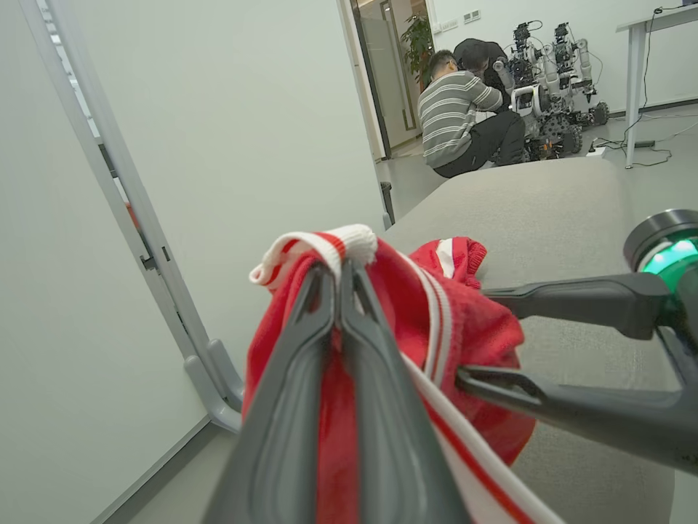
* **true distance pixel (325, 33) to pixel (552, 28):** 2.670 meters
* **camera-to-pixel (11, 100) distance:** 0.544 meters
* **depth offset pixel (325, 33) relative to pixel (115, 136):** 0.565 meters
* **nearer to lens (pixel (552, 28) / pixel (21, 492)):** pixel (21, 492)
